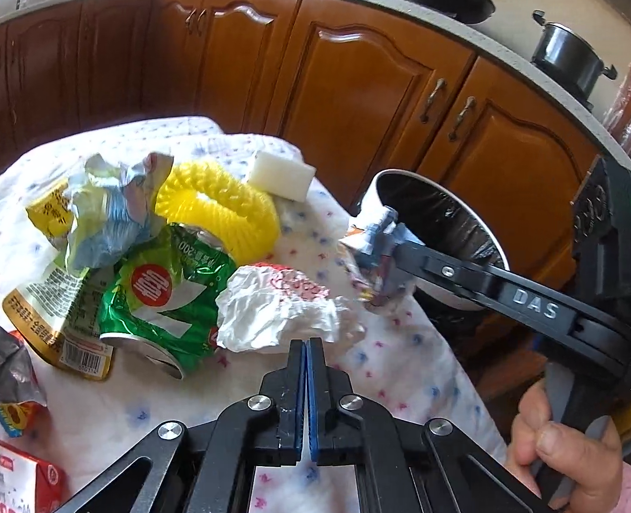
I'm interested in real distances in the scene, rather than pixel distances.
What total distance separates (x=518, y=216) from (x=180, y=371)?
0.64 metres

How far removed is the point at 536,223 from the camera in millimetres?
476

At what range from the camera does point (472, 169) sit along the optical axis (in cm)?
52.3

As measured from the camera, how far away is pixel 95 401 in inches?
4.31

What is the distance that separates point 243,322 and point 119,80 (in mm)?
1487

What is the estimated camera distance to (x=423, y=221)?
39.5 cm

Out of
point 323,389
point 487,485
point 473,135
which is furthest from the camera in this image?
point 473,135

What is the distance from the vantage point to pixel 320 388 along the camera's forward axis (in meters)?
0.08

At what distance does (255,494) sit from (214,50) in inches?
42.28

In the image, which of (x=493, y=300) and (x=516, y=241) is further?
(x=516, y=241)

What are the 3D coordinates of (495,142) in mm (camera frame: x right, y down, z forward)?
(362, -233, 466)

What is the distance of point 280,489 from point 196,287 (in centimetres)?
12.1

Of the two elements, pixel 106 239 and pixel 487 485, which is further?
pixel 106 239

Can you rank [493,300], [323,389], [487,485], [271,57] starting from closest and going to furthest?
[487,485] < [323,389] < [493,300] < [271,57]

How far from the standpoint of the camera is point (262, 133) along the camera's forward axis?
810 millimetres

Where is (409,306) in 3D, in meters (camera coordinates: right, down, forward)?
(0.078, 0.041, 0.227)

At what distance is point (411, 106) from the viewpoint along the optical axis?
1.752 ft

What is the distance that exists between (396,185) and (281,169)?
0.20 metres

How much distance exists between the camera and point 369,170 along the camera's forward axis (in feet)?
2.20

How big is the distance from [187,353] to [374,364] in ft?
0.40

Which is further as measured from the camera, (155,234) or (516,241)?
(516,241)

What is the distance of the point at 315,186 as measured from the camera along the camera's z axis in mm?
301

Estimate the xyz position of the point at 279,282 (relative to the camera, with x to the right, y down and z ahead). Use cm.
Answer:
(-1.7, 1.2, 13.2)
